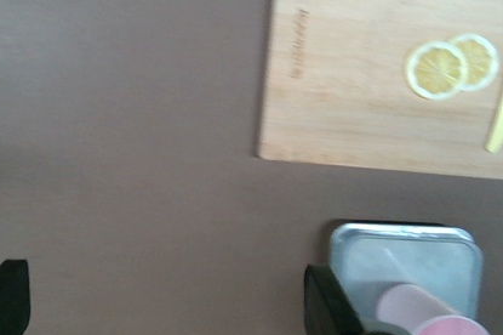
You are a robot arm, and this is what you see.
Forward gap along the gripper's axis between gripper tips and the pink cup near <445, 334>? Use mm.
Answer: 197
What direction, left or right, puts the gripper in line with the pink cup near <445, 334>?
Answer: right
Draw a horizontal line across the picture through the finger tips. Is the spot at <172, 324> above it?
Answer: no
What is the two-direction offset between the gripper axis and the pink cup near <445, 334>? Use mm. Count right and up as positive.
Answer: (208, -133)
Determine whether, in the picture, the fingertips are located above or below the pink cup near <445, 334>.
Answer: above
